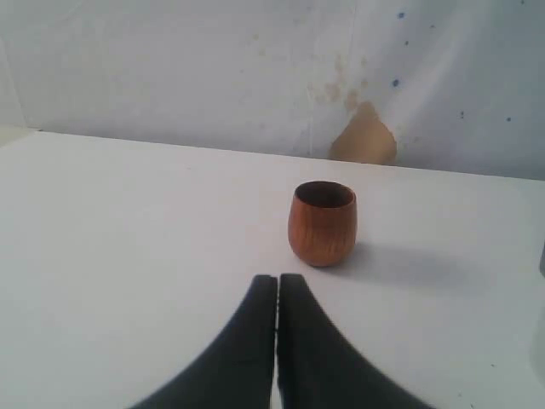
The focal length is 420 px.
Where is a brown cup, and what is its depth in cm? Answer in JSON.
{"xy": [322, 225], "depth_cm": 42.4}
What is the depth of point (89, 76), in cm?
77.9
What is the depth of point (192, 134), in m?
0.799
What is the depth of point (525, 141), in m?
0.706
